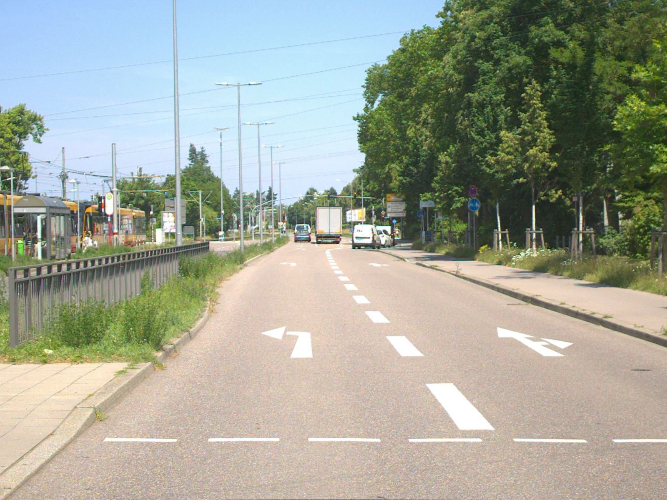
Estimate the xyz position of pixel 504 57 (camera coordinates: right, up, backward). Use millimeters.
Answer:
(7211, 8074, -60420)

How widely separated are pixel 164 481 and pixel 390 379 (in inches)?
227

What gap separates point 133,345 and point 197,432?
5785 millimetres

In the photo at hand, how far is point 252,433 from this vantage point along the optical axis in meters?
10.4

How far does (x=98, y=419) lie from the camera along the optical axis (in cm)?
1058

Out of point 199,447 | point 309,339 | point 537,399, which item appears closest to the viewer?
point 199,447

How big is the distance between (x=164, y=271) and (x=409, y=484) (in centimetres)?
2103

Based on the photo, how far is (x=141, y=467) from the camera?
8.93 metres

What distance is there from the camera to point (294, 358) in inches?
643

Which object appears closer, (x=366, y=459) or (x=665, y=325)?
(x=366, y=459)

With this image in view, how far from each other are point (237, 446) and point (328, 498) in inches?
78.4

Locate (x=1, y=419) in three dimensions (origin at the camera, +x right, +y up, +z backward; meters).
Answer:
(-2.47, -1.25, -10.61)

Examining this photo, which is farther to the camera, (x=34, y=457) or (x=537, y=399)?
(x=537, y=399)

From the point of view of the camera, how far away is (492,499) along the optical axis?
7871 mm

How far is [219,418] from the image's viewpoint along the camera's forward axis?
11.2 metres

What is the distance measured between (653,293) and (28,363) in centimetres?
1694

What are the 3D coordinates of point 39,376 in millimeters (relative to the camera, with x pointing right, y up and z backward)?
(-2719, -1167, -13198)

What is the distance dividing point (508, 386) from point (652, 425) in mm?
2869

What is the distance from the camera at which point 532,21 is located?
62790mm

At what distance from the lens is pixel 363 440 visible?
10097 mm

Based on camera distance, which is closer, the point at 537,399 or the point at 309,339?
the point at 537,399

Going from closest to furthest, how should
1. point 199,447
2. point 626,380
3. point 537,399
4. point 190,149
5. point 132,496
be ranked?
1. point 132,496
2. point 199,447
3. point 537,399
4. point 626,380
5. point 190,149

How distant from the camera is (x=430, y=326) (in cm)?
2160
